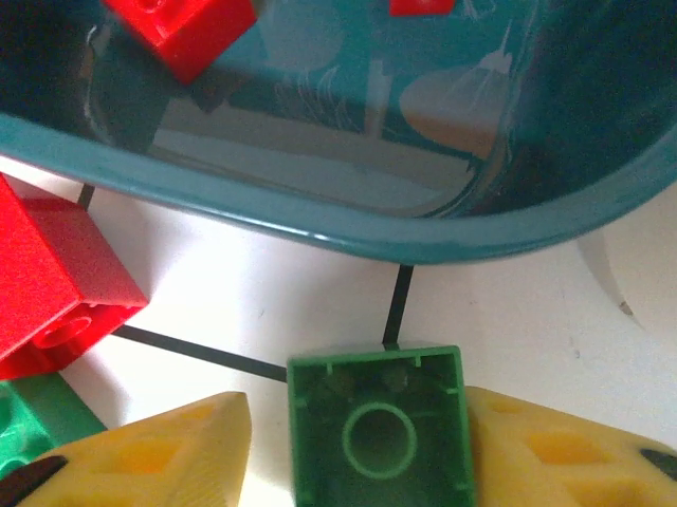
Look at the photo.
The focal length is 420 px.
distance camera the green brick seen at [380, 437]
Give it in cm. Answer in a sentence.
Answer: From the viewpoint of this photo, the green brick seen at [380, 437] is 8.4 cm away.
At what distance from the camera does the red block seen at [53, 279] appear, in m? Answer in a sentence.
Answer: Seen from the camera, the red block seen at [53, 279] lies at a depth of 0.091 m.
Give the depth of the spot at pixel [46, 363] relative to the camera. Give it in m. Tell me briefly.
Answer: The depth of the spot at pixel [46, 363] is 0.111 m.
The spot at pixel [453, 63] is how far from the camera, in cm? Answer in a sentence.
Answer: Relative to the camera, the spot at pixel [453, 63] sits at a depth of 12.7 cm.
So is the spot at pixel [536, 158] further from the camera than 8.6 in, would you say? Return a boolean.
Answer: False
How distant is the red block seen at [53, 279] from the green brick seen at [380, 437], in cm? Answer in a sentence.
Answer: The green brick seen at [380, 437] and the red block seen at [53, 279] are 7.8 cm apart.
